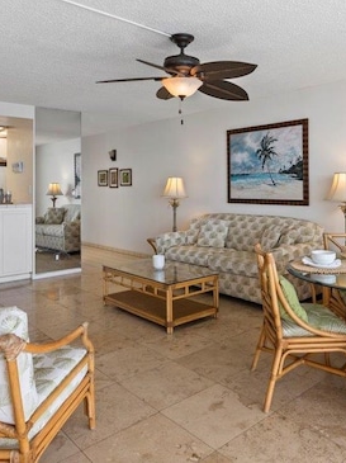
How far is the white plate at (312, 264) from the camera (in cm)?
253.7
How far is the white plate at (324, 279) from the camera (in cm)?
226.3
